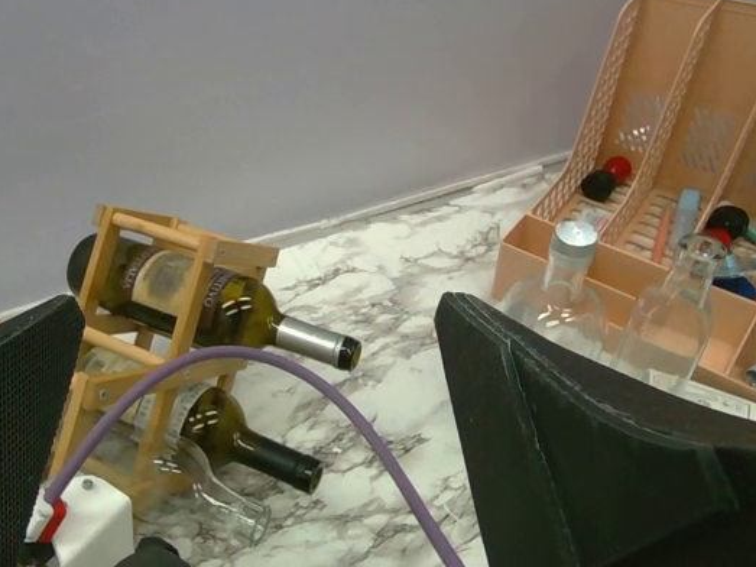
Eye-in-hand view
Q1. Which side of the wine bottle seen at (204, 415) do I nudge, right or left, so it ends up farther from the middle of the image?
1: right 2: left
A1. 1

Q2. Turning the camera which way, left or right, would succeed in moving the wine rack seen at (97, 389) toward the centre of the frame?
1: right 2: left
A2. 2

